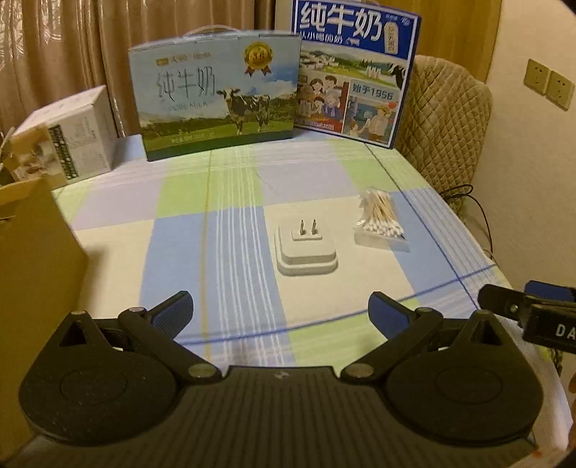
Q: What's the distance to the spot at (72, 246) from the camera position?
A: It's roughly 0.232 m from the lens.
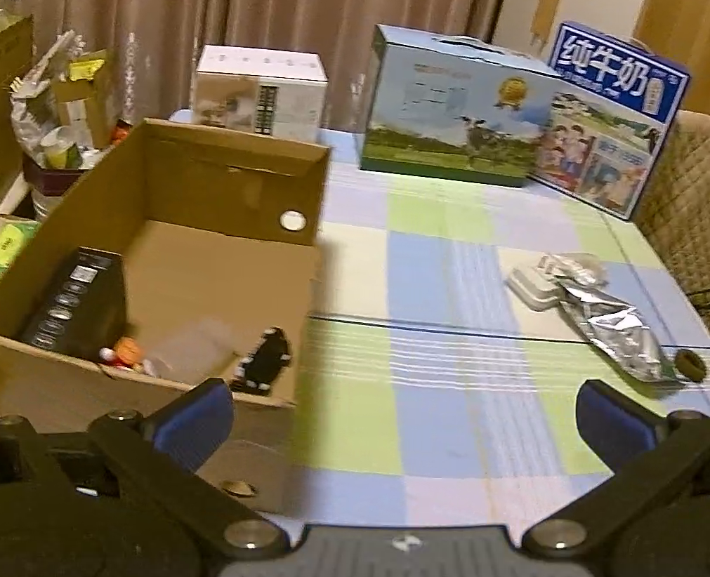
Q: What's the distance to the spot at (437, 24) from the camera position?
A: It's roughly 1.467 m from the lens.
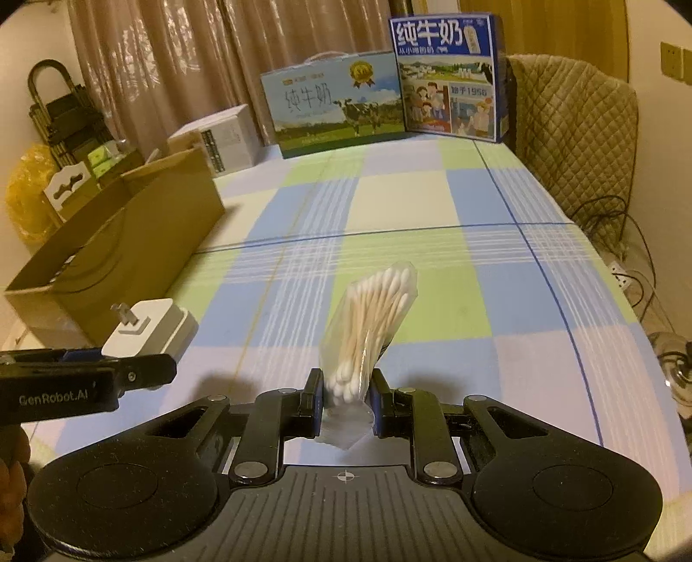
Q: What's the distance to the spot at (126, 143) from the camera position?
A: It's roughly 1.160 m from the lens.
